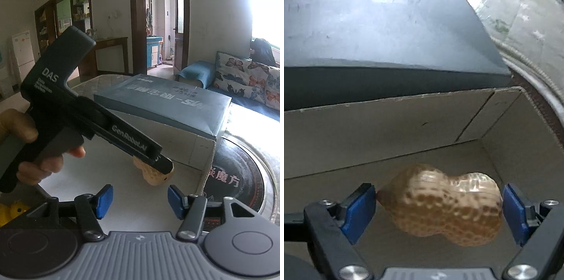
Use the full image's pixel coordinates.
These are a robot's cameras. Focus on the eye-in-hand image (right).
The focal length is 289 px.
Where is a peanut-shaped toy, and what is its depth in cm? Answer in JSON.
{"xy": [446, 207], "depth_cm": 13.8}
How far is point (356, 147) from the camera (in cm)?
17.4
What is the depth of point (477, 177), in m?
0.153
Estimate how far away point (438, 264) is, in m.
0.172
